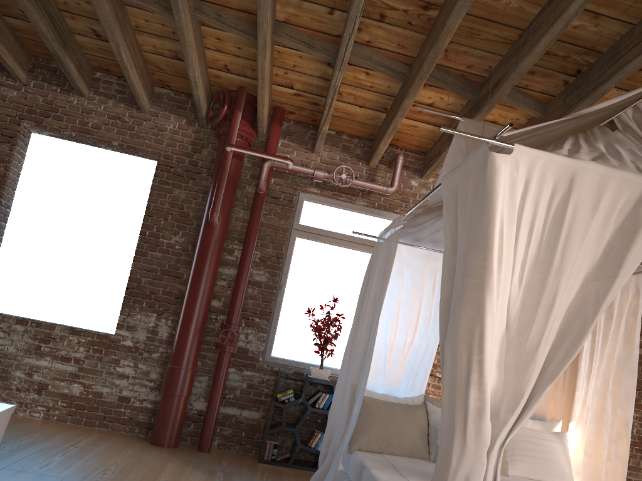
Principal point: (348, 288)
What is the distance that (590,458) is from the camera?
4045 millimetres

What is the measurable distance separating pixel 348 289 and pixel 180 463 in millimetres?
2321

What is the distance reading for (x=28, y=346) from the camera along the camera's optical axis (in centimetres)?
515

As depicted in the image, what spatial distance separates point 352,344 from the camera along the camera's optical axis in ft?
13.5

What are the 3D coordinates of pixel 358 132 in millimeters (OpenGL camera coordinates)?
(100, 1605, -5691)

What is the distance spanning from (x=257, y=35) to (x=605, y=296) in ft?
9.77

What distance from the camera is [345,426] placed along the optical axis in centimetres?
391

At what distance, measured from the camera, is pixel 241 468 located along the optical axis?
187 inches

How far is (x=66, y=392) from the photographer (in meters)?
5.16

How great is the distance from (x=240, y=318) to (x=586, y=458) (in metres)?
3.29

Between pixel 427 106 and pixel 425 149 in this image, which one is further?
pixel 425 149

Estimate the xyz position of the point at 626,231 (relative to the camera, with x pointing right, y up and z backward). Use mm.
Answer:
(1143, 235, -2280)

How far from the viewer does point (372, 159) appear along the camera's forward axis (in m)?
5.59

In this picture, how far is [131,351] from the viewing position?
17.3ft

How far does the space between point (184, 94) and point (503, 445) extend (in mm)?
4849

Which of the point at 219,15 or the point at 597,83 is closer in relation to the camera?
the point at 597,83

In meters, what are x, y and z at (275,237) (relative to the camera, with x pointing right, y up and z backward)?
(-0.74, 0.51, -5.59)

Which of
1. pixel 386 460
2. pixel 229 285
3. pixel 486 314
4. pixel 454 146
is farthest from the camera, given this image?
pixel 229 285

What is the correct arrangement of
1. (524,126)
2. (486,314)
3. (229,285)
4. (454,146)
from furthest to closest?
(229,285) → (524,126) → (454,146) → (486,314)

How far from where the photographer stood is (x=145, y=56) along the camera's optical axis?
196 inches

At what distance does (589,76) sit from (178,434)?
4.46 metres

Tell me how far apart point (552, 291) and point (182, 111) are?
179 inches

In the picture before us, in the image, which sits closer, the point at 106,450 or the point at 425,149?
the point at 106,450
